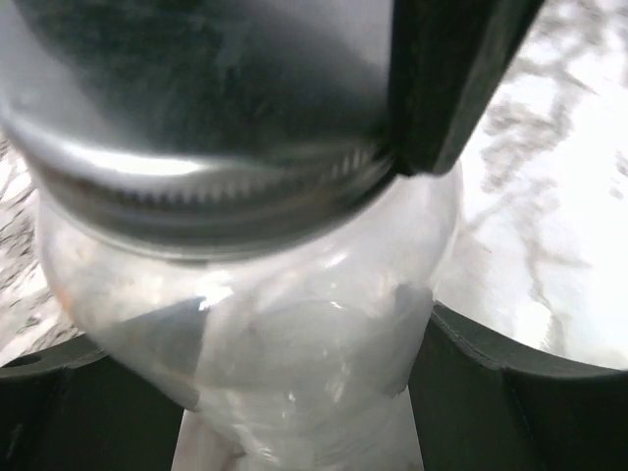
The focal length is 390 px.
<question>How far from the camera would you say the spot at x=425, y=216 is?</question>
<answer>approx. 7.2 inches</answer>
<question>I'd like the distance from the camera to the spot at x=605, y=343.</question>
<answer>approx. 5.8 inches</answer>
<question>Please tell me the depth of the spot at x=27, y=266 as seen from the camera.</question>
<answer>approx. 7.6 inches</answer>
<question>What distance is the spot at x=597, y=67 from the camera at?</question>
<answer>approx. 9.0 inches</answer>
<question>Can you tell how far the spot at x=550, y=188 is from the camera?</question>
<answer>approx. 7.3 inches</answer>
